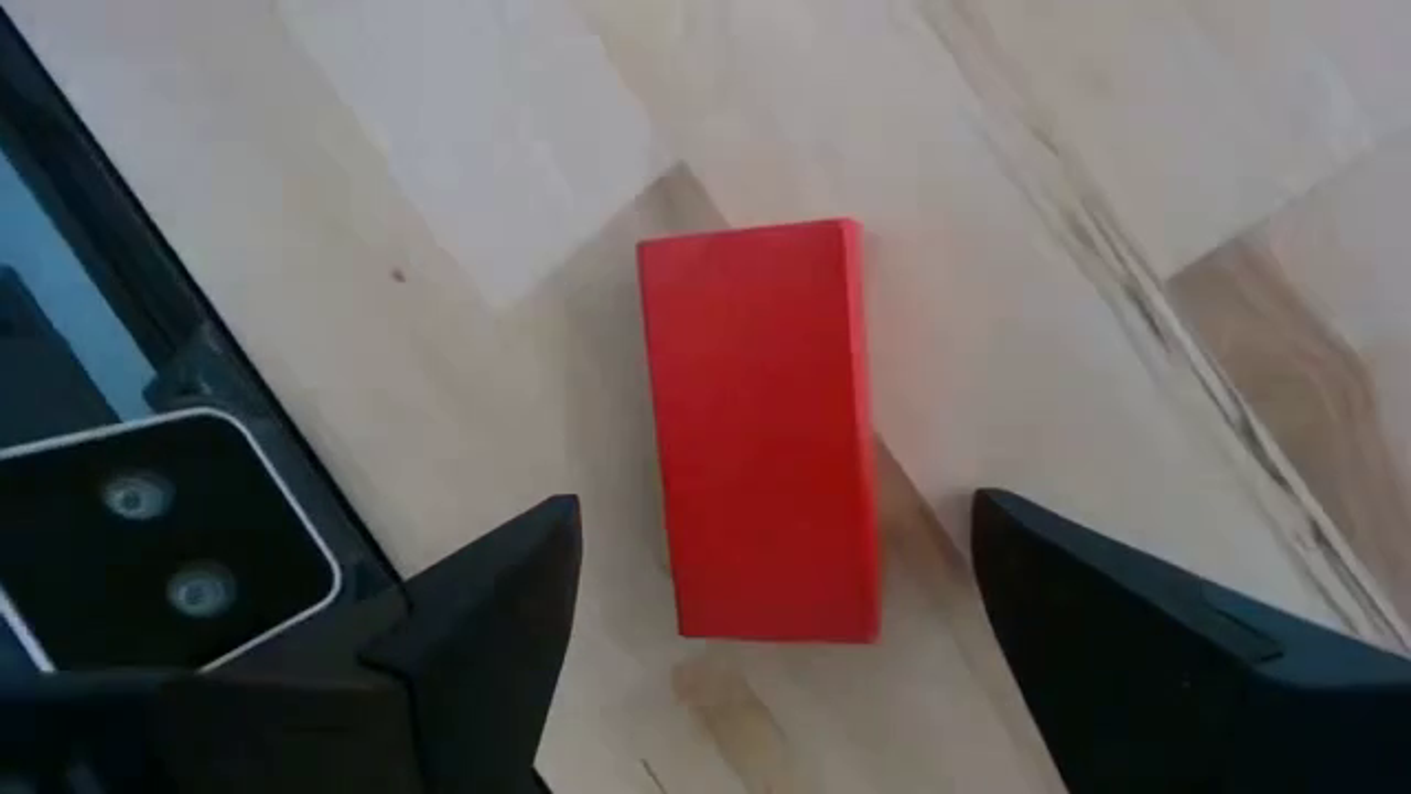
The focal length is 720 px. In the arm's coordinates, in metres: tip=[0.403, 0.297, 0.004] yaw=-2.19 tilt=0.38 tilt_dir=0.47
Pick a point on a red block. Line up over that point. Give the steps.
Red block: at (761, 431)
Where the gripper would land: (788, 518)
Gap right in the image ≈ -0.002 m
Gap up in the image ≈ 0.015 m
Image right, in the arm's axes = (cos(yaw), sin(yaw)) = (cos(-2.19), sin(-2.19)) = (-0.580, -0.814)
Image up, in the arm's axes = (-sin(yaw), cos(yaw)) = (0.814, -0.580)
Move = gap right × image right + gap up × image up = -0.002 × (-0.580, -0.814) + 0.015 × (0.814, -0.580) = (0.013, -0.007) m
Target = tip + move = (0.403, 0.297) + (0.013, -0.007) = (0.416, 0.290) m
Distance to move = √(0.013² + (-0.007)²) = 0.015 m
Lined up already (within 0.02 m)? 0.015 < 0.02, so yes
